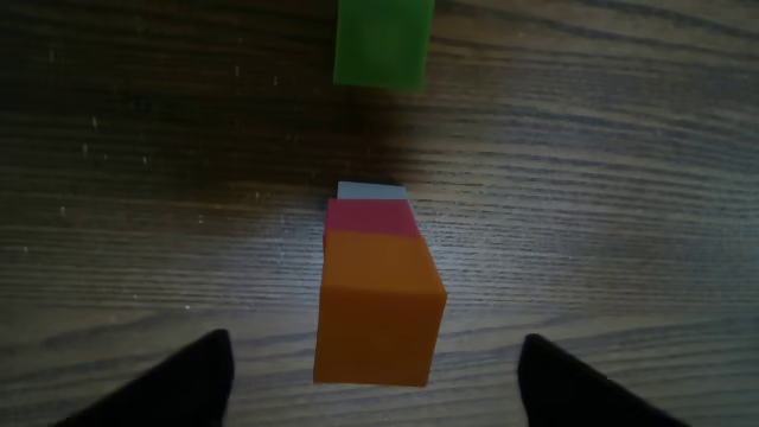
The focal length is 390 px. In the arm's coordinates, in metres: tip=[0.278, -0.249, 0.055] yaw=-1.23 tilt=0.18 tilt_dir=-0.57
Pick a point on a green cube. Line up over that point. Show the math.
Green cube: at (383, 25)
Going straight down, the gripper lands at: (372, 356)
Offset right in the picture ≈ 0.007 m
Offset up in the picture ≈ 0.079 m
Picture right, in the arm's axes = (cos(yaw), sin(yaw)) = (cos(-1.23), sin(-1.23)) = (0.334, -0.942)
Picture up, in the arm's axes = (-sin(yaw), cos(yaw)) = (0.942, 0.334)
Move = offset right × picture right + offset up × picture up = 0.007 × (0.334, -0.942) + 0.079 × (0.942, 0.334) = (0.077, 0.020) m
Target = tip + move = (0.278, -0.249) + (0.077, 0.020) = (0.355, -0.229) m
Distance to move = √(0.077² + 0.020²) = 0.080 m
Lined up before moving (within 0.02 m)? 0.080 ≥ 0.02, so no
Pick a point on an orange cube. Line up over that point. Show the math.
Orange cube: at (383, 297)
Going straight down, the gripper lands at: (372, 356)
Offset right in the picture ≈ 0.003 m
Offset up in the picture ≈ 0.022 m
Picture right, in the arm's axes = (cos(yaw), sin(yaw)) = (cos(-1.23), sin(-1.23)) = (0.334, -0.942)
Picture up, in the arm's axes = (-sin(yaw), cos(yaw)) = (0.942, 0.334)
Move = offset right × picture right + offset up × picture up = 0.003 × (0.334, -0.942) + 0.022 × (0.942, 0.334) = (0.022, 0.005) m
Target = tip + move = (0.278, -0.249) + (0.022, 0.005) = (0.300, -0.244) m
Distance to move = √(0.022² + 0.005²) = 0.023 m
Lined up before moving (within 0.02 m)? 0.023 ≥ 0.02, so no
